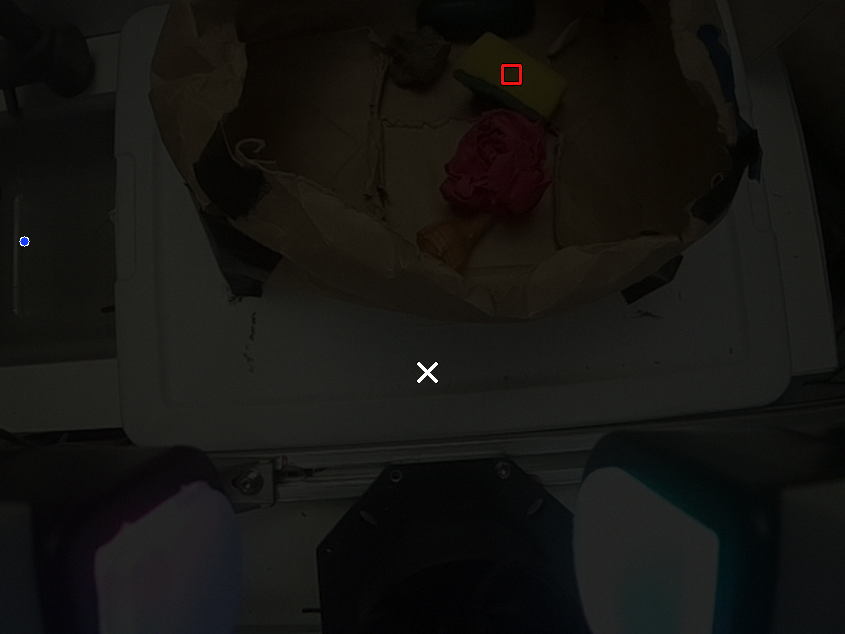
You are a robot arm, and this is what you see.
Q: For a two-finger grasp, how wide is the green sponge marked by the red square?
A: The real width of the green sponge marked by the red square is roughly 3.1 cm.
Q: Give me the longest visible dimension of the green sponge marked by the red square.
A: In the real world, the longest dimension of the green sponge marked by the red square is about 6.0 cm.
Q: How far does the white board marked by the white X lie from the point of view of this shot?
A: The distance from the camera to the white board marked by the white X comes out to 28.7 cm.
